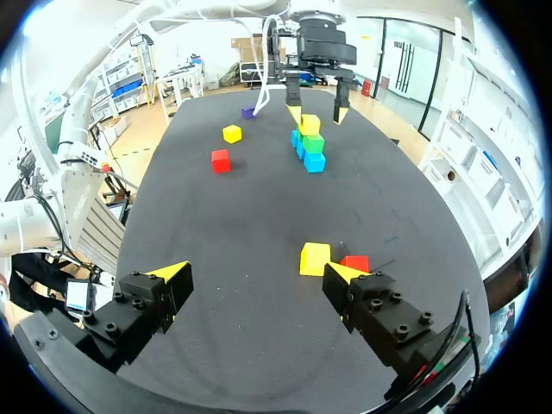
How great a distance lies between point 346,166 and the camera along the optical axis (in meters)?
0.35

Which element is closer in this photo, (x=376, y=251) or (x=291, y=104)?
(x=376, y=251)

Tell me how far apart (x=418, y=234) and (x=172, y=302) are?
0.36m

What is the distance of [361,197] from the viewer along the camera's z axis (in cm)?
29.0

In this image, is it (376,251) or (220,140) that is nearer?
(376,251)

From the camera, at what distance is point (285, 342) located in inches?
5.99

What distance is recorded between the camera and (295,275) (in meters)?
0.21

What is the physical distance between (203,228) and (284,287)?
0.454ft

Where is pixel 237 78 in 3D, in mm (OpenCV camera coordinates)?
(-594, -2693, 3345)

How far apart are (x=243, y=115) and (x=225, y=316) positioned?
19.48 inches

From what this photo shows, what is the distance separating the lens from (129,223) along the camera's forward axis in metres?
0.25

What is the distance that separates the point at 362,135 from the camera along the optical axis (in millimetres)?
443

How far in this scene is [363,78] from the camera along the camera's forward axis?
3.58m

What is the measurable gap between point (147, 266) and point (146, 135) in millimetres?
2563

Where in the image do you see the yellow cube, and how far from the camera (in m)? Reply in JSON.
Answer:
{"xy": [315, 257], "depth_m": 0.190}

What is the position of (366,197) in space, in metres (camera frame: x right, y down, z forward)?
(0.181, -0.007, 0.290)

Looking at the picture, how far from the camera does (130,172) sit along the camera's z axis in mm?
1529
